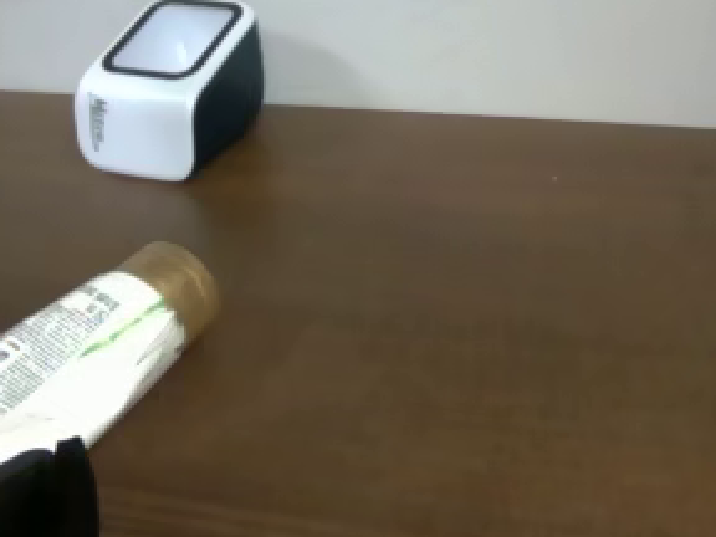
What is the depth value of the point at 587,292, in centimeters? 41.6 centimeters
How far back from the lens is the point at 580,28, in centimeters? 56.1 centimeters
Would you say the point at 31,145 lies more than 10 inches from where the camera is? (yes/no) Yes
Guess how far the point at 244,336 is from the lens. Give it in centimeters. 40.6 centimeters
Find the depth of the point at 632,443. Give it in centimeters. 32.6 centimeters
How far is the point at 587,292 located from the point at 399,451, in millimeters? 145 millimeters
